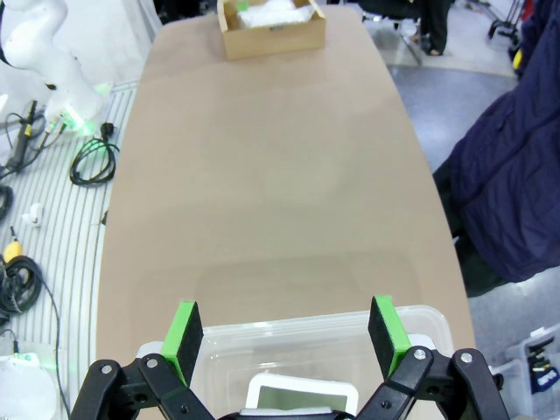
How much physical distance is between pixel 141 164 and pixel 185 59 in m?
0.334

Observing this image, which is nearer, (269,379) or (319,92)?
(269,379)

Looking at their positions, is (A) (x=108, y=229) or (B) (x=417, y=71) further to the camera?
(B) (x=417, y=71)

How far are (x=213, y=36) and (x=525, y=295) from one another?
1781 mm

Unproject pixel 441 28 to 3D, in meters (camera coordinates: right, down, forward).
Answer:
(1.220, -1.435, 1.907)

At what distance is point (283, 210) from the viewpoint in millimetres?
517

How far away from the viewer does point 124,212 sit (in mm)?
530

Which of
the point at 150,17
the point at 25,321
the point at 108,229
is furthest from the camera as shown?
the point at 150,17

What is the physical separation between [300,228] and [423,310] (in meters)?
0.232

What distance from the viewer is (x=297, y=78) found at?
0.659m

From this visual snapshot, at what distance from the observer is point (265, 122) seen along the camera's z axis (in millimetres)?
602

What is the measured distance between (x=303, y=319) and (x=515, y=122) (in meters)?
0.485

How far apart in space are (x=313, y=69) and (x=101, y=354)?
2.320ft

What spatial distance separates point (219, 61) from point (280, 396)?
2.325ft

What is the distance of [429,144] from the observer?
67.07 inches

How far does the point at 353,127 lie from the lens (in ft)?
1.936

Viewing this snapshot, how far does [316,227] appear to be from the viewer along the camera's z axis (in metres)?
0.501

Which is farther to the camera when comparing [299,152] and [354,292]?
[299,152]

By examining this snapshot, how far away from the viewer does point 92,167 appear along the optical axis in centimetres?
74.4

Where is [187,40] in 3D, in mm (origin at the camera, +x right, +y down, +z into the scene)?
(-256, -486, 761)

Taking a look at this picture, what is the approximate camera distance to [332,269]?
0.470m

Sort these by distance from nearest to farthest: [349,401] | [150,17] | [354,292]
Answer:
[349,401] < [354,292] < [150,17]

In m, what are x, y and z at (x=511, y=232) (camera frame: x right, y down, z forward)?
(0.438, 0.028, 0.495)
